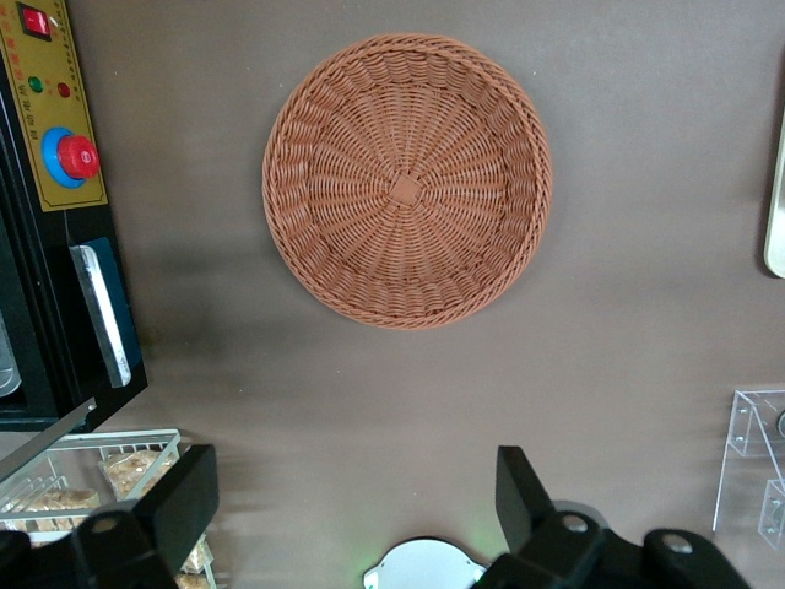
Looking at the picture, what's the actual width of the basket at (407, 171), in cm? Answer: 29.1 centimetres
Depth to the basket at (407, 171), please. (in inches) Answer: 20.3 inches
